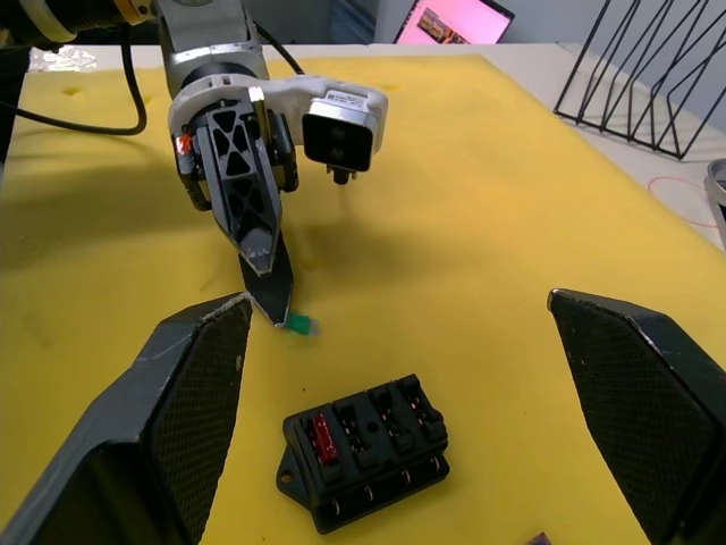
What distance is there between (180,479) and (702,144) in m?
0.746

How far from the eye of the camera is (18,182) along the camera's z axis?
301 millimetres

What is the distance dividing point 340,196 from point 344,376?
15.6 centimetres

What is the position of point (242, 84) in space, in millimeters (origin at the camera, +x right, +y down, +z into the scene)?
(-63, -97, 235)

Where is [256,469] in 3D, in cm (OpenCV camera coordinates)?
(-4.6, 8.7, 19.7)

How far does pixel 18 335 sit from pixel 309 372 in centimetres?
14.6

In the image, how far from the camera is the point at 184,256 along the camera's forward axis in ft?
0.903

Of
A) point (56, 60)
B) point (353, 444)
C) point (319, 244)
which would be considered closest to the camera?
point (353, 444)

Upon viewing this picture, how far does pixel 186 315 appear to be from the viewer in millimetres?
82

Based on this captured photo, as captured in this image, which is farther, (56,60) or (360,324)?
(56,60)

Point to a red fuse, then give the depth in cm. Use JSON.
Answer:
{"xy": [321, 433], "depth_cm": 18.1}

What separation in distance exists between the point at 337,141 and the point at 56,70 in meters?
0.340

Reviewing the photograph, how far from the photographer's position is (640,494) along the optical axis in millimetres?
74

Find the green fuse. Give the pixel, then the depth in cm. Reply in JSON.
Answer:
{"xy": [297, 324], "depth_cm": 25.3}

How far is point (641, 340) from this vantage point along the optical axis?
72mm

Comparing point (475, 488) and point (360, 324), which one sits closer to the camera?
point (475, 488)

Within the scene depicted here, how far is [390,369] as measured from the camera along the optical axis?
9.59 inches

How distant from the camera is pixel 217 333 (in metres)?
0.081

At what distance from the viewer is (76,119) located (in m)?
0.364
